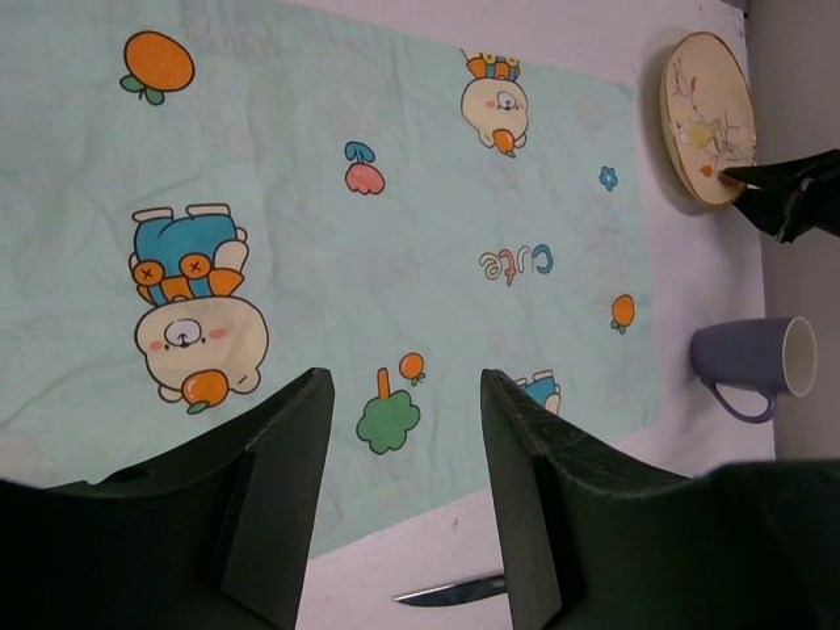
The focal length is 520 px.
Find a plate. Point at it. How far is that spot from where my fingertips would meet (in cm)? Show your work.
Where the fingertips would meet: pixel (403, 378), depth ≈ 14.9 cm
Plate: pixel (706, 101), depth ≈ 60.5 cm
Ahead = object depth - fingertip depth = 60.5 - 14.9 = 45.6 cm
Right of the fingertips ≈ 34.3 cm
Down from the fingertips ≈ -27.9 cm
Total distance = sqrt(ahead^2 + right^2 + down^2) = sqrt(45.6^2 + 34.3^2 + (-27.9)^2) = 63.5 cm
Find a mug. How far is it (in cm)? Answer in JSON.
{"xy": [765, 357], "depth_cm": 51.6}
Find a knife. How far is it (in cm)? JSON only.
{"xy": [474, 589], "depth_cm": 41.1}
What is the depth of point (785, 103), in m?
0.708
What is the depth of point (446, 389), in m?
0.397
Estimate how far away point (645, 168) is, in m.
0.549
